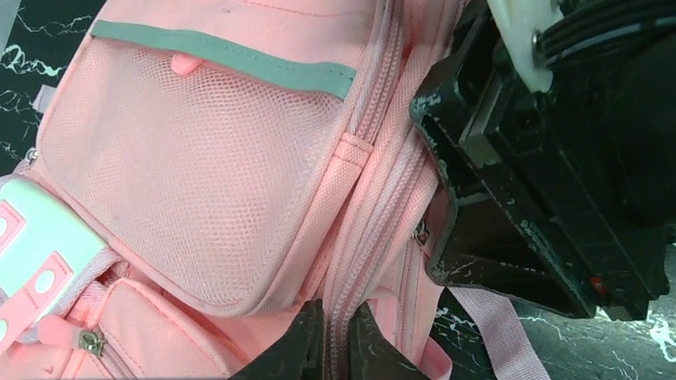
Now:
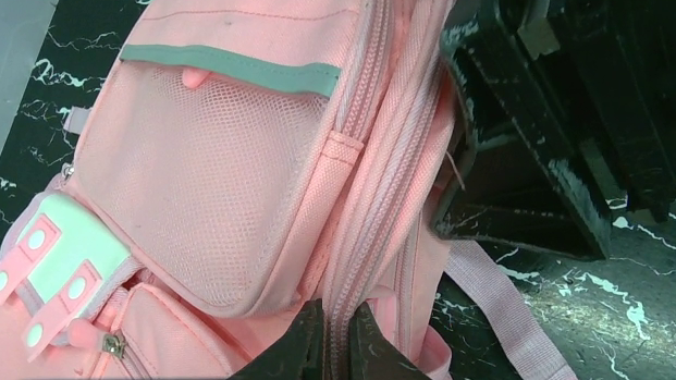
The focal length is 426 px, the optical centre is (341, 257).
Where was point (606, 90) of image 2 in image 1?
moved
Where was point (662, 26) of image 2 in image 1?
moved
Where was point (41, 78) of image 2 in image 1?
[12, 67]
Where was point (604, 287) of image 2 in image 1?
hidden
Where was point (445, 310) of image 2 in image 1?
[453, 326]
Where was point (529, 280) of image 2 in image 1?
hidden
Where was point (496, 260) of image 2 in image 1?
hidden
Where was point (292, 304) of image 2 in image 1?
moved
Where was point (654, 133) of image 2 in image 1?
moved
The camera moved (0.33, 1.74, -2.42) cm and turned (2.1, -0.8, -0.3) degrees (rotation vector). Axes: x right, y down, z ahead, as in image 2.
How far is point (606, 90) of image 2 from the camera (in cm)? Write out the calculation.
Match in image 1: it moved, so can't triangulate
Estimated depth: about 10.6 cm
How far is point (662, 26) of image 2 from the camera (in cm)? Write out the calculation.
Match in image 1: it moved, so can't triangulate
Estimated depth: about 10.6 cm
